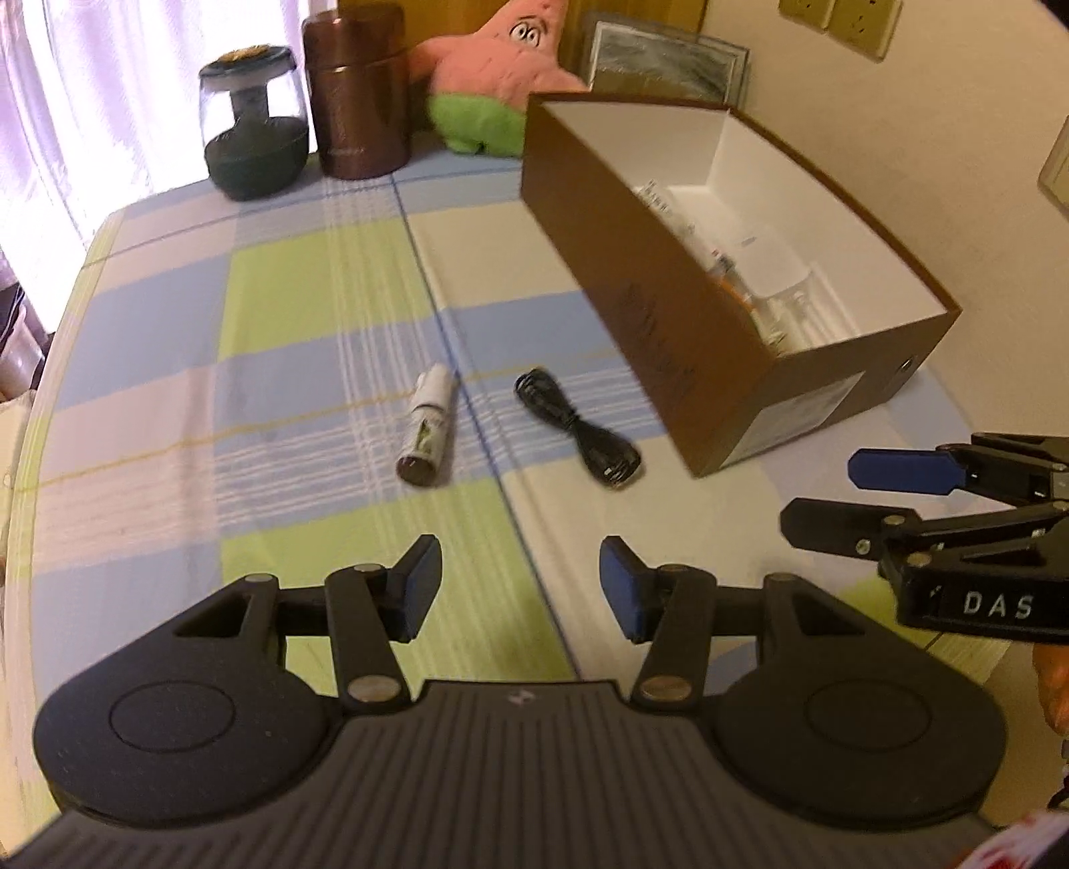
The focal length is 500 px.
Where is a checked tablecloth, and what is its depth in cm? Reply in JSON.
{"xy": [281, 348], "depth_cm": 33.9}
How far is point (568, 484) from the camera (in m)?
0.30
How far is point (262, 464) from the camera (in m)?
0.29
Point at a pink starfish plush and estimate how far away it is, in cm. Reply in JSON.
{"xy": [498, 67], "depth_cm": 42.1}
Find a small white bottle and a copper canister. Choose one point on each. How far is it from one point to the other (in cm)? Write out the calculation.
Small white bottle: at (426, 435), depth ~ 28.4 cm
Copper canister: at (358, 91), depth ~ 40.2 cm
Offset in the image plane ~ 36.1 cm
Depth offset = 40.2 - 28.4 = 11.8 cm
Total distance = sqrt(offset in the image plane**2 + depth offset**2) = sqrt(36.1**2 + 11.8**2) = 38.0 cm
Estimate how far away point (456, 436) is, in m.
0.31
